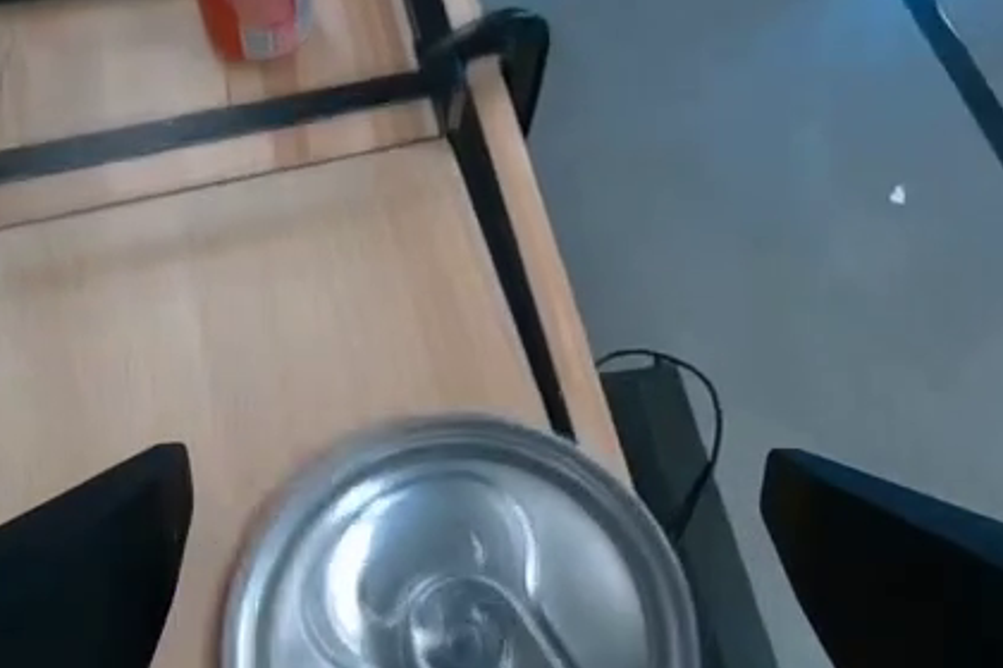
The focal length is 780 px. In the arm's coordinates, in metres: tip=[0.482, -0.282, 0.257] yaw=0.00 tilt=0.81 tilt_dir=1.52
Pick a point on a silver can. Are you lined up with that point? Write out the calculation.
Silver can: pixel (459, 626)
Spot straight below the gripper: (441, 587)
Offset right in the picture ≈ 0.005 m
Offset up in the picture ≈ -0.010 m
Picture right, in the arm's axes = (cos(yaw), sin(yaw)) = (cos(0.00), sin(0.00)) = (1.000, 0.000)
Picture up, in the arm's axes = (-sin(yaw), cos(yaw)) = (0.000, 1.000)
Move = offset right × picture right + offset up × picture up = 0.005 × (1.000, 0.000) + (-0.010) × (0.000, 1.000) = (0.005, -0.010) m
New position = tip + move = (0.482, -0.282) + (0.005, -0.010) = (0.487, -0.292) m
Length of the move = √(0.005² + (-0.010)²) = 0.011 m
Lined up (within 0.02 m)? 0.011 < 0.02, so yes
